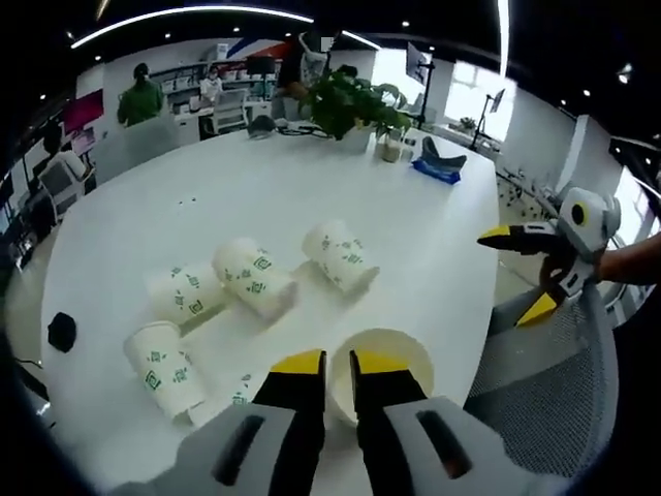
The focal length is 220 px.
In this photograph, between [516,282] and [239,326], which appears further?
[516,282]

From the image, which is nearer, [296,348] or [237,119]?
[296,348]

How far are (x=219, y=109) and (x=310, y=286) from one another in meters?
2.835

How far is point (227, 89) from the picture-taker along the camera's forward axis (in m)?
3.445

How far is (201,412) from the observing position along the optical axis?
0.397 ft

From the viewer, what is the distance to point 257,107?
2.414m

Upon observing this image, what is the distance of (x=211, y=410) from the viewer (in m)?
0.140

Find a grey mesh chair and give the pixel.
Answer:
(547, 382)

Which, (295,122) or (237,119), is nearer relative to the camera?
(295,122)

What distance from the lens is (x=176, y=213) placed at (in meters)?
0.364

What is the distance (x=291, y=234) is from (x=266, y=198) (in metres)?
0.130

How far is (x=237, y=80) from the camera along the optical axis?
3.474 metres

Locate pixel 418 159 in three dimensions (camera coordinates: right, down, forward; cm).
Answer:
(28.7, -30.4, 67.3)

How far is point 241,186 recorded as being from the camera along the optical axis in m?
0.463

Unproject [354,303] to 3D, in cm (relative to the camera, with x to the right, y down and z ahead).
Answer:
(2.4, 6.9, 26.6)

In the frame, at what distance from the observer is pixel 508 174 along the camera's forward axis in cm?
339.7

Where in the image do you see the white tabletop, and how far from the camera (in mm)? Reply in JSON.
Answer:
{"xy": [289, 186], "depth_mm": 478}

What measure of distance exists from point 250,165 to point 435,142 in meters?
1.280

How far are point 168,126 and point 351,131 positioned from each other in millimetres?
804
